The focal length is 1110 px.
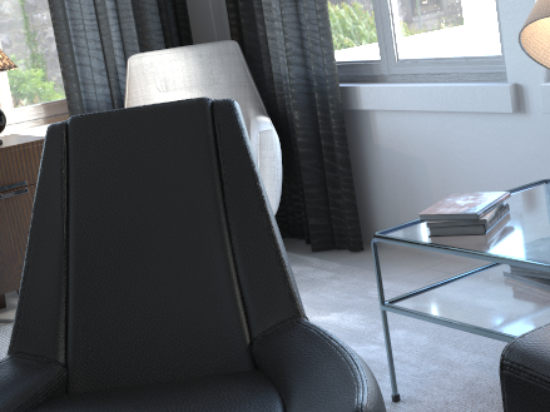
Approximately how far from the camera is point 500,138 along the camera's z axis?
342 cm

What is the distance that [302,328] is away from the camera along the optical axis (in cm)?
192

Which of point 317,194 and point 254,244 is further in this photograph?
point 317,194

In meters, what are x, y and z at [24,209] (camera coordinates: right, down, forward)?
(-0.84, 0.01, 3.76)

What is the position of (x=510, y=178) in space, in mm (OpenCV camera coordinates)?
(733, -86, 3430)

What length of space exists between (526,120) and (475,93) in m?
0.20

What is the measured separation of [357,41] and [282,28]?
28 cm

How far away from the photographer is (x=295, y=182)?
434 centimetres

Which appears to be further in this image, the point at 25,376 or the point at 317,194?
the point at 317,194

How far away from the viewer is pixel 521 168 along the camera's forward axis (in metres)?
3.38

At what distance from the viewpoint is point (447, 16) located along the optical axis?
3.58 m

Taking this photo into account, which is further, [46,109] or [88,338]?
[46,109]

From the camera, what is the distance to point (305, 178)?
162 inches

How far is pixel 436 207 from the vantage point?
2516 millimetres

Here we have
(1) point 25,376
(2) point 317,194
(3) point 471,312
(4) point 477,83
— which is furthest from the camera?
(2) point 317,194

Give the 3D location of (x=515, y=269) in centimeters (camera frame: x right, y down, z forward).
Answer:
(56, 15, 259)

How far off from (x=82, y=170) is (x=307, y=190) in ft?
6.83

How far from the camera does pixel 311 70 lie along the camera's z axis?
13.2 ft

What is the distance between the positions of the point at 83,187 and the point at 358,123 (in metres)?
2.08

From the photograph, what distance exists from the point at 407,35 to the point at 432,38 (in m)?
0.13

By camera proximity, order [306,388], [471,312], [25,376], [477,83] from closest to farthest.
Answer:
[306,388]
[25,376]
[471,312]
[477,83]

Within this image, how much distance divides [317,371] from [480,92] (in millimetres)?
1882

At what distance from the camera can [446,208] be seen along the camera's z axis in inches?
98.0
